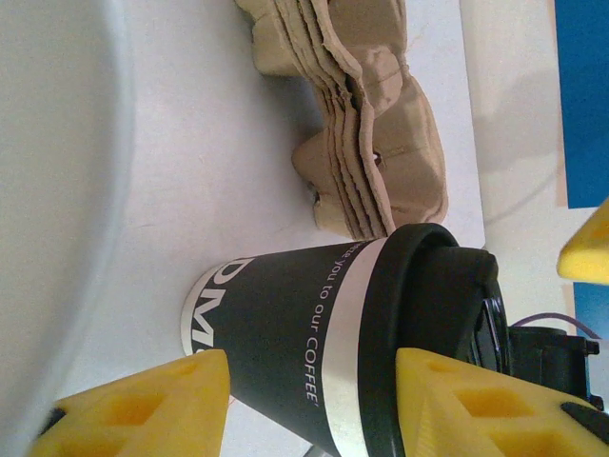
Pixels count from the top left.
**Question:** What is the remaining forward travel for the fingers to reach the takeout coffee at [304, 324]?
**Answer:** 2.5 cm.

